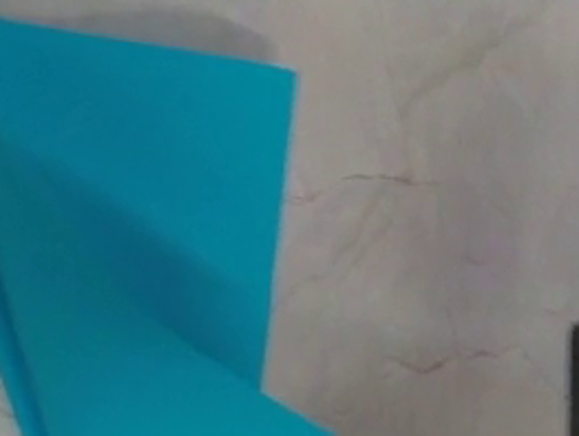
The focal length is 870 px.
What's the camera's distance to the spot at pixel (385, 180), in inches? Somewhere near 8.5 inches.
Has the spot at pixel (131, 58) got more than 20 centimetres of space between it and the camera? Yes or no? No.
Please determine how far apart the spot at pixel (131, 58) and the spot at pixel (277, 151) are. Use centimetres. That's roughly 3.9 centimetres.
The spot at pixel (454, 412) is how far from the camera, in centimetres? Its depth is about 25.2 centimetres.
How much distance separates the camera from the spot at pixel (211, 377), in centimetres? 15.6 centimetres from the camera.
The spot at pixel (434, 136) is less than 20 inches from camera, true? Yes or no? Yes.
